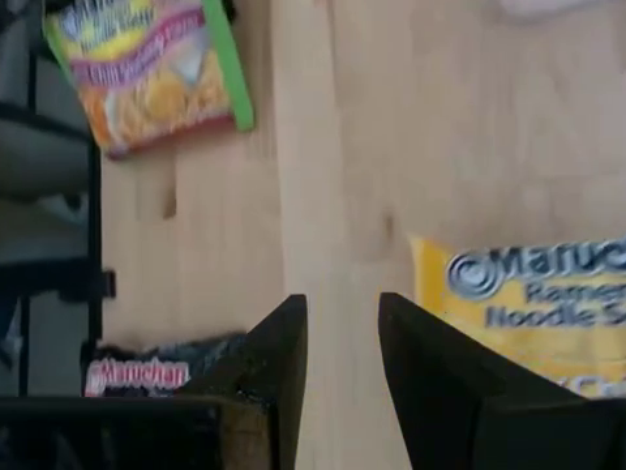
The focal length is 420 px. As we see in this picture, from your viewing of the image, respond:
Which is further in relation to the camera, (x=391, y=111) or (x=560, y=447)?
(x=391, y=111)

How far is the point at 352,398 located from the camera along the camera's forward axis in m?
0.242

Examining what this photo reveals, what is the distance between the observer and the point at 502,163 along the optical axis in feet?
0.700

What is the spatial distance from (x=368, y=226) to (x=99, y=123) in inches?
8.97

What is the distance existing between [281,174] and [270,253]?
2.05 inches

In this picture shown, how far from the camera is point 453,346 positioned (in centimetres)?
7.4

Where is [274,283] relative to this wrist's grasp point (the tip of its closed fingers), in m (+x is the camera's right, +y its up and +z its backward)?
(-0.032, -0.013, -0.162)

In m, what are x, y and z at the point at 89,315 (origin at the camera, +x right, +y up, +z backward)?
(-0.194, -0.069, -0.357)

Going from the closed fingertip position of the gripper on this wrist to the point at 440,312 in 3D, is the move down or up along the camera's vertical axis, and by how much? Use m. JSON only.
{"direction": "down", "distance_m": 0.022}

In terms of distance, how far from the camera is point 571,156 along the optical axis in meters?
0.200

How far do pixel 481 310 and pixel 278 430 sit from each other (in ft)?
0.578

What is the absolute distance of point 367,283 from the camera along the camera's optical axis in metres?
0.242

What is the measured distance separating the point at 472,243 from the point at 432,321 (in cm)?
14.3

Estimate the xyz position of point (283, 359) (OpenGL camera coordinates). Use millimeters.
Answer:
(-5, -20, -69)

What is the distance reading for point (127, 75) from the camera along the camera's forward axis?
295 millimetres

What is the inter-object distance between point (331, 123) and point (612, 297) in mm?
169

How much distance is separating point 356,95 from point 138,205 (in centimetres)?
19.6

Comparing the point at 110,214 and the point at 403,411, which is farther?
the point at 110,214

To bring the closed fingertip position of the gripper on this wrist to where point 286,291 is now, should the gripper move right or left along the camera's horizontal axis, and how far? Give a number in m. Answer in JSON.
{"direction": "left", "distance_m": 0.024}

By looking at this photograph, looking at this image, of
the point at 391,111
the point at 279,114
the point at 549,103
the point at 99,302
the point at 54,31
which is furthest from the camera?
the point at 99,302

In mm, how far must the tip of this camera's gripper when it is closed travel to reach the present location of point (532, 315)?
136

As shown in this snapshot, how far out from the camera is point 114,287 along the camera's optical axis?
0.344 meters

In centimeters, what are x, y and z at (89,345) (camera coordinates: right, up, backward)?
(-19.2, -9.4, -35.3)

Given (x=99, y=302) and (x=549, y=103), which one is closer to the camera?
(x=549, y=103)

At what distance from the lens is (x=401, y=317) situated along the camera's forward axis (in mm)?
88

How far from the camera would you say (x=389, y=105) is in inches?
9.56

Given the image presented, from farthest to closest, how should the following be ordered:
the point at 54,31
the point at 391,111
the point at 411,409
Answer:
the point at 54,31 → the point at 391,111 → the point at 411,409
